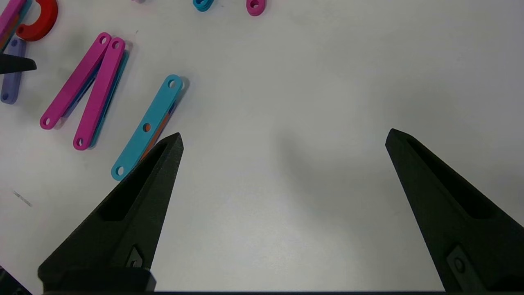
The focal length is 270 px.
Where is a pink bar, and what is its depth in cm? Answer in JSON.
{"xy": [108, 70], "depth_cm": 28.6}
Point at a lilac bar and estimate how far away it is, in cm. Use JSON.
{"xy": [17, 44], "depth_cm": 33.6}
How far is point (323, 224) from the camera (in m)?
0.217
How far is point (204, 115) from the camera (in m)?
0.262
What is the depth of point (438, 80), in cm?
21.5
